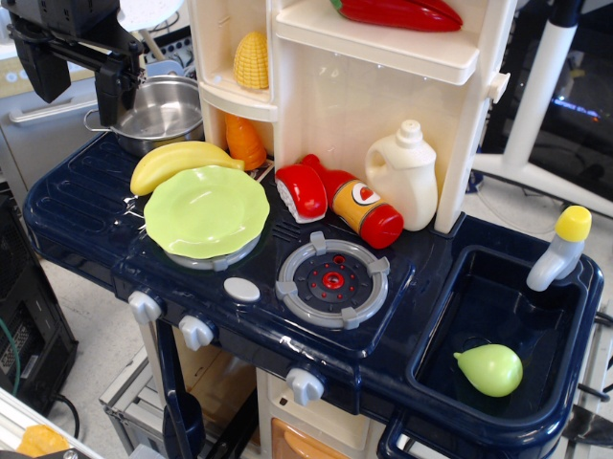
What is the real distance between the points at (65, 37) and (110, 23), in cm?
3.0
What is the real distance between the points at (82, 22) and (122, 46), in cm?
2.7
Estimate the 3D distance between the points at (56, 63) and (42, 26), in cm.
4.7
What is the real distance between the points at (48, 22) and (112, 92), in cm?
5.5
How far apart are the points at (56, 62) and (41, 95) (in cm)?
2.5
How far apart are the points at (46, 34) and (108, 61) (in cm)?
5.4
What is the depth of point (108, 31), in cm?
37.2
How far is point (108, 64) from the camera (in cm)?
37.4
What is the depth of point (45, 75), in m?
0.407
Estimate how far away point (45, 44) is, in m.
0.388
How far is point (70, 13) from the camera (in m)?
0.351
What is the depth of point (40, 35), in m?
0.388
